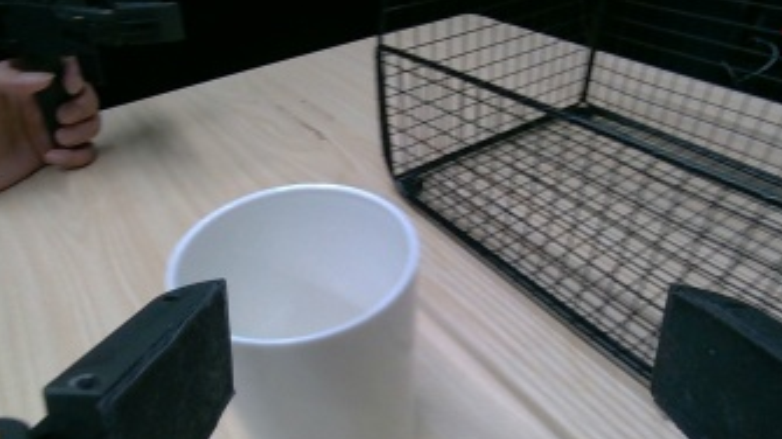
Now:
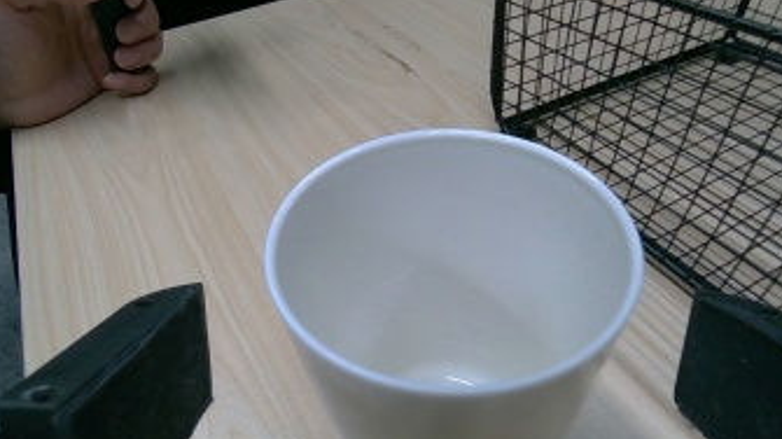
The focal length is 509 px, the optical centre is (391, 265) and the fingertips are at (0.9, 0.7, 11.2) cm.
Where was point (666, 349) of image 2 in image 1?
[518, 347]
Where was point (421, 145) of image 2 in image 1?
[299, 195]
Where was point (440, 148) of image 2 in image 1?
[314, 197]
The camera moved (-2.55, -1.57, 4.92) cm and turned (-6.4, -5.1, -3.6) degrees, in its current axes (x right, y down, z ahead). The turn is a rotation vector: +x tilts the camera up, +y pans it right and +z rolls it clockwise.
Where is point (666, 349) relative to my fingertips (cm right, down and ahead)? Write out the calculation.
Same point in image 1: (518, 347)
Lens distortion: small
Without the rotation = (518, 347) rotated by (6.4, 5.1, 3.6) degrees = (562, 300)
Disparity in x = 562 − 666 = -104 px
Pixels from centre = 562 − 391 = 171 px
Depth = (focal length × move right − pixels from centre × move ahead) ÷ disparity = (509 × (-2.55) − 171 × 4.92) ÷ (-104) = (-1297.95 − 841.32) ÷ (-104) = -2139.27 ÷ (-104) = 20.6 cm
Right of the camera = (x − centre x) × depth ÷ focal length = (666 − 391) × 20.6 ÷ 509 = 11.1 cm
Down from the camera = (y − centre y) × depth ÷ focal length = (349 − 265) × 20.6 ÷ 509 = 3.4 cm
Offset = (right, down, depth) − fingertips = (11.1, 3.4, 20.6) − (0.9, 0.7, 11.2) = (10.2, 2.7, 9.4) cm
Would the fingertips close on that exact spot? no
